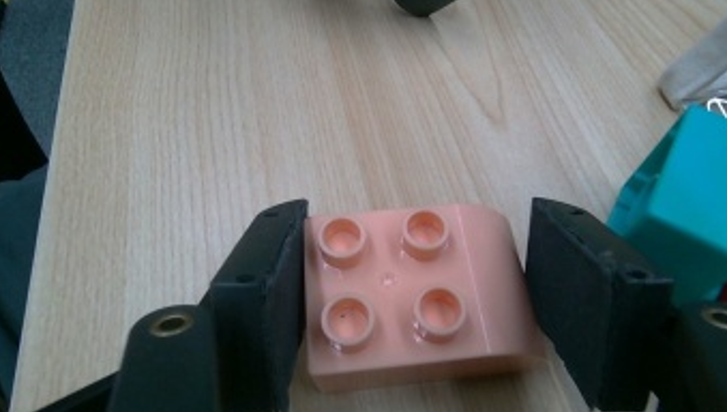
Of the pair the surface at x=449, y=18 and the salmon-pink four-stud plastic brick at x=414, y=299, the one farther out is the surface at x=449, y=18.
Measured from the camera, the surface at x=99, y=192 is 13 cm away.
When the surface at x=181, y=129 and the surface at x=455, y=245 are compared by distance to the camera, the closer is the surface at x=455, y=245.
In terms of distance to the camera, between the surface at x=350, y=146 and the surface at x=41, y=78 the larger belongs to the surface at x=41, y=78.
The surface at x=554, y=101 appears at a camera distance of 14 cm.
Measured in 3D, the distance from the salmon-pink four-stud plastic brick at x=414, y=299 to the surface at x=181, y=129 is 9 cm.
